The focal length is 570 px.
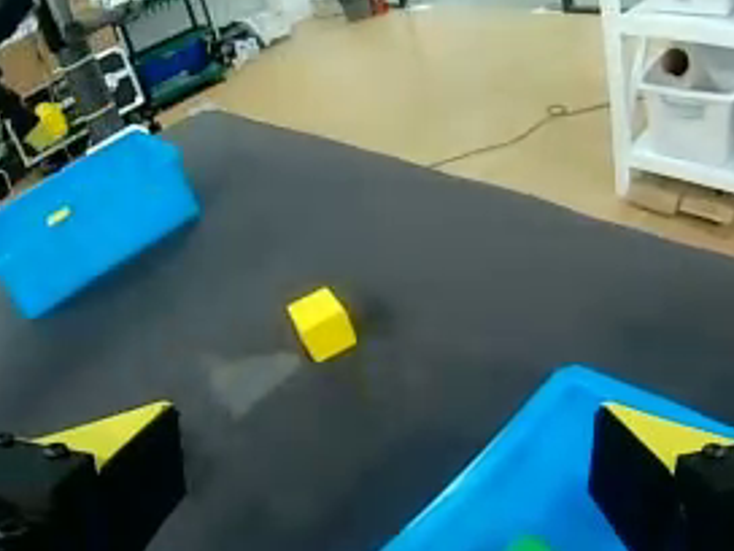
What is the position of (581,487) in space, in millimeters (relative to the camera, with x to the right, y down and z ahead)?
(97, 101, 241)

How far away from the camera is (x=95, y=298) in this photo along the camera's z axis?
50.5 cm

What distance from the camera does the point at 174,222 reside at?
560mm

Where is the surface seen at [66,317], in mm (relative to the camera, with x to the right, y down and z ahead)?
(-288, 46, 494)

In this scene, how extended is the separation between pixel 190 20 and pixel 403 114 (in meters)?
2.182

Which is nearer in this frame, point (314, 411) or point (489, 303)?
point (314, 411)

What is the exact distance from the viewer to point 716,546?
0.062m

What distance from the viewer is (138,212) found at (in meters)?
0.532

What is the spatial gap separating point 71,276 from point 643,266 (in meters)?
0.499

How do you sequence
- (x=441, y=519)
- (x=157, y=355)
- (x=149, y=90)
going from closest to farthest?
(x=441, y=519) < (x=157, y=355) < (x=149, y=90)

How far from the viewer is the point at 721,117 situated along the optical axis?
1.184 metres

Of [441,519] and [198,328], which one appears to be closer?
[441,519]

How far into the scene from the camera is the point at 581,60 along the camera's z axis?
7.938 feet

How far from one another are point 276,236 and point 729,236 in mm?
1311

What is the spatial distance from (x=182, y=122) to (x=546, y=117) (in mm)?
1619

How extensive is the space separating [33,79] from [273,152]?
319.7 cm

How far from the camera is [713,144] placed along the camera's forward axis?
125.5cm

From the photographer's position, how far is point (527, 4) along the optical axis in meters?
3.272

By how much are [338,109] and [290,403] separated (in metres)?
2.529

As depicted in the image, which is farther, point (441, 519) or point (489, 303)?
point (489, 303)

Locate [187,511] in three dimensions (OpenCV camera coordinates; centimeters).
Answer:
(-10.3, 13.6, 29.6)

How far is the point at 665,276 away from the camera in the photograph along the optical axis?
0.330 metres

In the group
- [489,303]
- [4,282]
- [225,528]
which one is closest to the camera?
[225,528]
